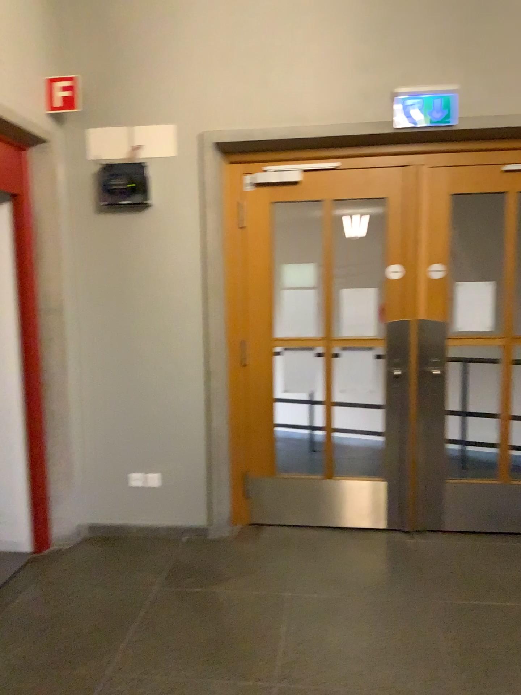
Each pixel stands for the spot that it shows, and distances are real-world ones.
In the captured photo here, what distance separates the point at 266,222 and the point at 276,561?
6.57 ft

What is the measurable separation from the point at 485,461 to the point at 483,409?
42cm

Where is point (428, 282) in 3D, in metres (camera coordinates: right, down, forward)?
(1.02, -0.35, 3.49)

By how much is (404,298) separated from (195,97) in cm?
172

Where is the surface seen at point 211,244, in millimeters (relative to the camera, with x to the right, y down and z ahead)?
(-291, -582, 3521)

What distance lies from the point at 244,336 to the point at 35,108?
176cm

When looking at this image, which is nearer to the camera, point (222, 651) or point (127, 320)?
point (222, 651)

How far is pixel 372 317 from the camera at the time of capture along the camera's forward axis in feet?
11.7

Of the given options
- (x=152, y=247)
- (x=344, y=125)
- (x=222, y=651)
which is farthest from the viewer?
(x=152, y=247)

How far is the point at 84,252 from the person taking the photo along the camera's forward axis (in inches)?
140

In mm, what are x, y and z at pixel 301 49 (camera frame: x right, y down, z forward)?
(239, -1664, 3307)

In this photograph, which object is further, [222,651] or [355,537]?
[355,537]

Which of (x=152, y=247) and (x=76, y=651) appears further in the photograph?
(x=152, y=247)

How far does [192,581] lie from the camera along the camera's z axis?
3.05 metres

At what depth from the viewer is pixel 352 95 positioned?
3291mm

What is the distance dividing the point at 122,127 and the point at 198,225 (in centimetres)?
75

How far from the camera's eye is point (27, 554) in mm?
3451

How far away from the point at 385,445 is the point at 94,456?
1846 millimetres

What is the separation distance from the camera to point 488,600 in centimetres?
282

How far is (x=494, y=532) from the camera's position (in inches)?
142

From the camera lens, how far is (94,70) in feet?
11.3

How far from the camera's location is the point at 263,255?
3.59 m

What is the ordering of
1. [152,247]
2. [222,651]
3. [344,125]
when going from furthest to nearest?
[152,247], [344,125], [222,651]
